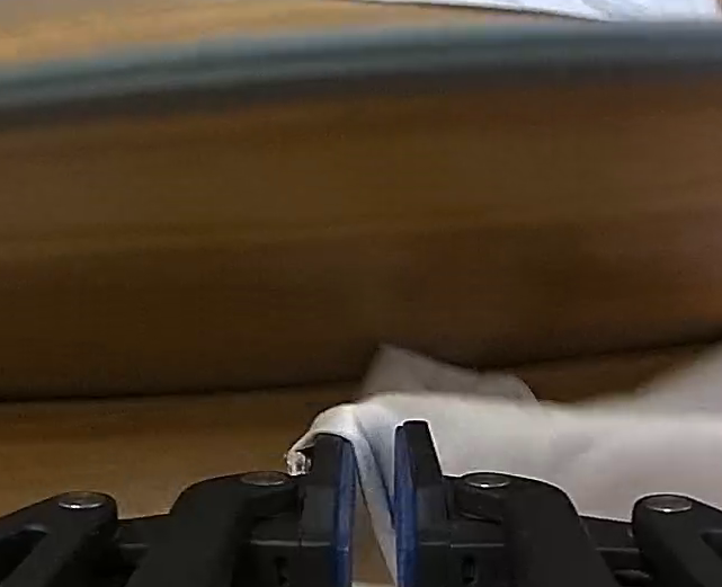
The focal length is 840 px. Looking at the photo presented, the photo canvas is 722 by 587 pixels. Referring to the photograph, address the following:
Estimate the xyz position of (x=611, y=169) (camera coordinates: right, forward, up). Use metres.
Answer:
(0.063, 0.203, 0.031)

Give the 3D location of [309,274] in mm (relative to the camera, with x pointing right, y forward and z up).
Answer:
(-14, 226, 5)

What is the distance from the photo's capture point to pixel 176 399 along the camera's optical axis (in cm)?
27.8

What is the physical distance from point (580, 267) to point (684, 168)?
0.142 ft

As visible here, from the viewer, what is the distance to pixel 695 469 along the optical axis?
23.2cm

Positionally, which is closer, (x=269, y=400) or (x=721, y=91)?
(x=721, y=91)

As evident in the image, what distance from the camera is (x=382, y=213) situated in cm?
20.9

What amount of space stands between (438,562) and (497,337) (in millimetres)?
165

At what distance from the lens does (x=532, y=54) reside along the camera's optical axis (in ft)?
0.584

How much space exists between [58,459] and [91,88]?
0.144 meters

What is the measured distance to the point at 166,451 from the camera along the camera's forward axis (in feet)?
0.882

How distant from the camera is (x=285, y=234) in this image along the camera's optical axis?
0.699 feet

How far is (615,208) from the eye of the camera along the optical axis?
0.214 m

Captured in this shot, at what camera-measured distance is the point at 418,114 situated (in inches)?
7.28

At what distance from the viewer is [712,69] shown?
0.182 meters

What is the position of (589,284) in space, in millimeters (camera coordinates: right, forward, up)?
(67, 241, 2)

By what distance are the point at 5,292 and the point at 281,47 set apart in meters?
0.112

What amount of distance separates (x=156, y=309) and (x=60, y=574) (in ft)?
0.539

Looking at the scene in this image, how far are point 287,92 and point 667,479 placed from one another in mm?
153

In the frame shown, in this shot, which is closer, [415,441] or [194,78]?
[415,441]

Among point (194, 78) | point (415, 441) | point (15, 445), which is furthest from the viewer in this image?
point (15, 445)

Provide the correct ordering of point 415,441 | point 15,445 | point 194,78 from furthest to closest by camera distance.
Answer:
point 15,445
point 194,78
point 415,441
